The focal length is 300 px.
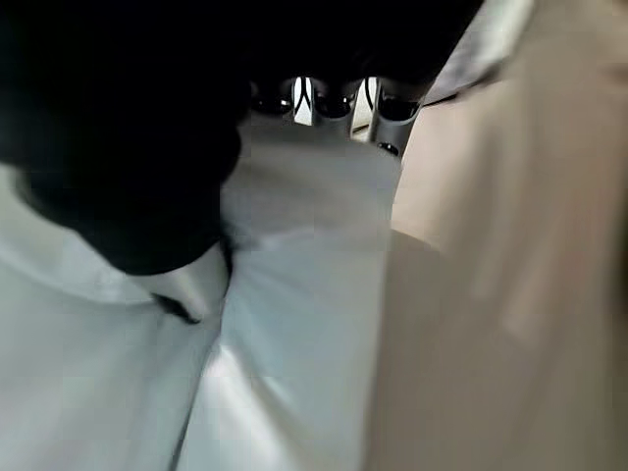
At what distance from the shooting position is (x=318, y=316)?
82 millimetres

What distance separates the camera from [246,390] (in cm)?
8.2

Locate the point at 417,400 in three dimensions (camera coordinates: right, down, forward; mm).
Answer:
(36, 49, 94)

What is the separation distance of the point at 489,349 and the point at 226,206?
105 millimetres

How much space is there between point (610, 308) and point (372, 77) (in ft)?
0.44

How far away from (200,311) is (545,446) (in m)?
0.17

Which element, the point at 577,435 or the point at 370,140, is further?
the point at 577,435

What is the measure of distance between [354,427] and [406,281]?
58 millimetres

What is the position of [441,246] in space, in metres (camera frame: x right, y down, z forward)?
(0.059, 0.000, 0.128)

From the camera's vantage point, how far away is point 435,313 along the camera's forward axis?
113mm

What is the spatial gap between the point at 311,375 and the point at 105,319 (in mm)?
78

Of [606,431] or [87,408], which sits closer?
[87,408]

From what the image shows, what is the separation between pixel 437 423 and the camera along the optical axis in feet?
0.30

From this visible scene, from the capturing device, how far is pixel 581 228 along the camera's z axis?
133 millimetres

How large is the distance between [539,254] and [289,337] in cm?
11.7

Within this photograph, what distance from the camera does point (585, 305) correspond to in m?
0.12

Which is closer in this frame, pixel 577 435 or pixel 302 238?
pixel 302 238

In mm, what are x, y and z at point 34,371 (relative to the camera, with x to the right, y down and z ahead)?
(-97, 45, 105)

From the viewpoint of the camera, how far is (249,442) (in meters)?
0.08

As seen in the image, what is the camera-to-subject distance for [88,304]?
108 millimetres

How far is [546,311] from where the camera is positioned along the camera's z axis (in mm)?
114
